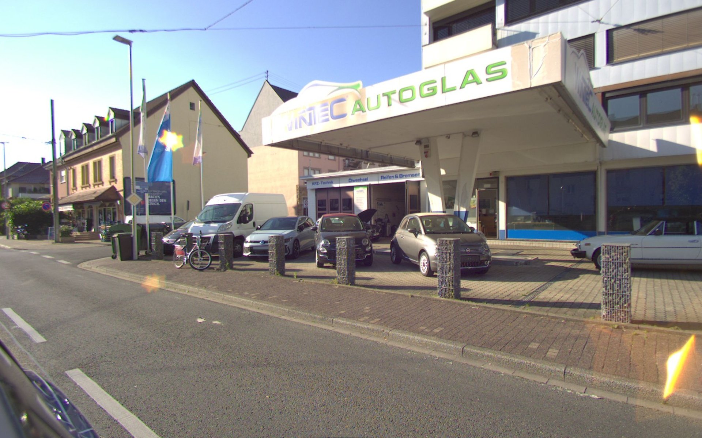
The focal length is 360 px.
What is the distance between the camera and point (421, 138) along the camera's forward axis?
12.4 meters

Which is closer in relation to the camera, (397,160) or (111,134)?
(397,160)

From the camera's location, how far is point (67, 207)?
3178 cm

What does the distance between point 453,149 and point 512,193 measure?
148 inches

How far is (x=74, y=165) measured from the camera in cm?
3511

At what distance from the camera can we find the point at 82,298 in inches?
298

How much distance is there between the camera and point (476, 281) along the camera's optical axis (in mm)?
7840

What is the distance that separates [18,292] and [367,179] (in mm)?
16509

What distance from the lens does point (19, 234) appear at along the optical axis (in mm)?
31848

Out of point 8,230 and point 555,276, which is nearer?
point 555,276

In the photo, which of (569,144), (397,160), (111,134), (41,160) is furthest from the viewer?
(41,160)

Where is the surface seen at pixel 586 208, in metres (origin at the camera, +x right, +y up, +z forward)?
(9.55, 0.34, 14.47)

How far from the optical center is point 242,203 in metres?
14.1

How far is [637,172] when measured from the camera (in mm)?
13425

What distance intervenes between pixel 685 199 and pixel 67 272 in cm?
2124

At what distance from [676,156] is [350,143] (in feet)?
37.3

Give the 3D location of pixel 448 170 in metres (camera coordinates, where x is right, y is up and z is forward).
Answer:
(4.91, 2.17, 17.32)

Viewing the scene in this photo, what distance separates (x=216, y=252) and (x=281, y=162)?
3098 cm

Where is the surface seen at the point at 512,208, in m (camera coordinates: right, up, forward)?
(7.46, 0.39, 16.26)

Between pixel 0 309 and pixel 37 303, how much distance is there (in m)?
0.57

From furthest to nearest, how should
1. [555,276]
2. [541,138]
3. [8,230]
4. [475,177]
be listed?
[8,230] → [541,138] → [475,177] → [555,276]

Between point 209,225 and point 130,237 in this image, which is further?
point 130,237

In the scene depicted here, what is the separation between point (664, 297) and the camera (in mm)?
5797
